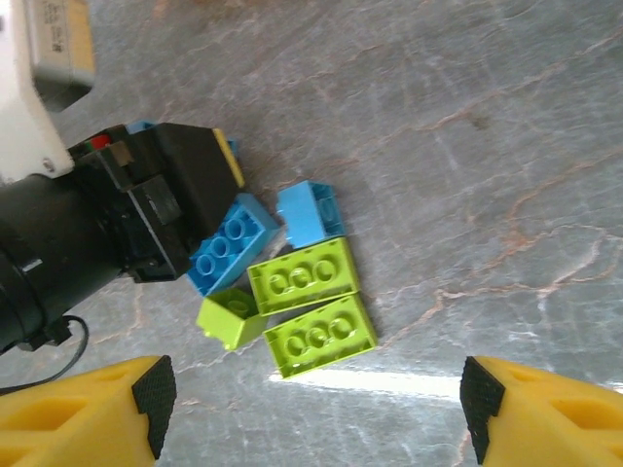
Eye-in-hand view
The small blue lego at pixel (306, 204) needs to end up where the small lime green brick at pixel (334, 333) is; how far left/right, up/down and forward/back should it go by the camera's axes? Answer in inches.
0.6 inches right, 2.8 inches down, 0.7 inches forward.
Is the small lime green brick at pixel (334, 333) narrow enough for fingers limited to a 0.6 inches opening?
No.
